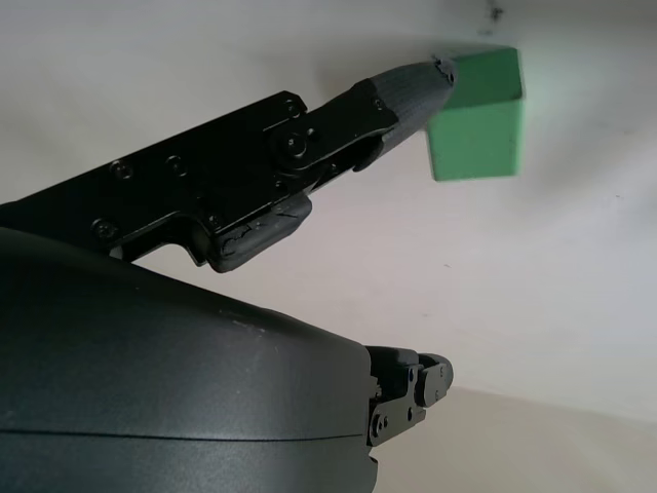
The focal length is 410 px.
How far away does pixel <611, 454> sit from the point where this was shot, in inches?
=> 22.5 inches
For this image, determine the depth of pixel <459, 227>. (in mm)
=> 330 millimetres
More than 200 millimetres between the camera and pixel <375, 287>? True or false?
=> True
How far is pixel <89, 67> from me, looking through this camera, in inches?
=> 11.2 inches
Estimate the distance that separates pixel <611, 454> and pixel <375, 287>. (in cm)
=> 45.5 centimetres
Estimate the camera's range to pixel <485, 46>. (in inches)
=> 8.4 inches
